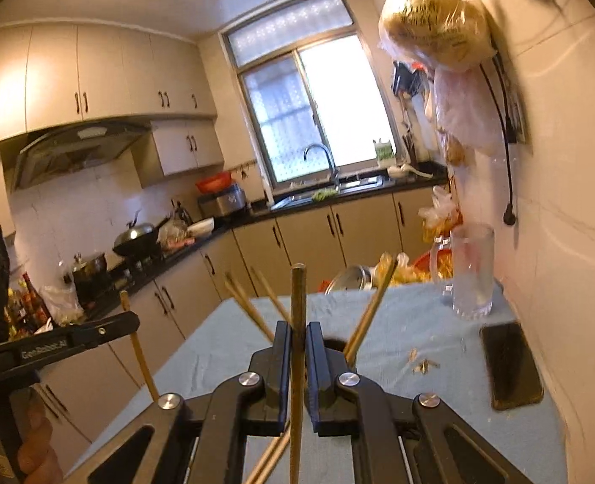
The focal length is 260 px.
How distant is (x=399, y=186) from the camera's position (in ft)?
4.383

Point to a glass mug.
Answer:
[472, 275]

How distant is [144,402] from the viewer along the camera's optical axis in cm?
37.0

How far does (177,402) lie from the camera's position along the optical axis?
5.9 cm

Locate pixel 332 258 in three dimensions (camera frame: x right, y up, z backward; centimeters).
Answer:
(22.2, -10.3, -162.6)

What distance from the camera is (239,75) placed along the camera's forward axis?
1980mm

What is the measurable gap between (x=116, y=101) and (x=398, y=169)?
1727mm

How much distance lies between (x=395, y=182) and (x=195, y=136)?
1.569m

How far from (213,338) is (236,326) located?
6.3 centimetres

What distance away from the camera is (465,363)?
0.291 meters

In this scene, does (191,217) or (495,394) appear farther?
(191,217)

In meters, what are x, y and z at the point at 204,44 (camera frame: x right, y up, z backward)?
(-0.883, 1.927, -1.857)

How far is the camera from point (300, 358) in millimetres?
105

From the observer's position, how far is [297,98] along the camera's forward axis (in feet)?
6.516

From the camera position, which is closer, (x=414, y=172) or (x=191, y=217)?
(x=414, y=172)

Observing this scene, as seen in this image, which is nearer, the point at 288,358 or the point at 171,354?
the point at 288,358

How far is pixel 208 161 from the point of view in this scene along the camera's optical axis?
79.65 inches

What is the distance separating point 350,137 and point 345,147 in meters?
0.094
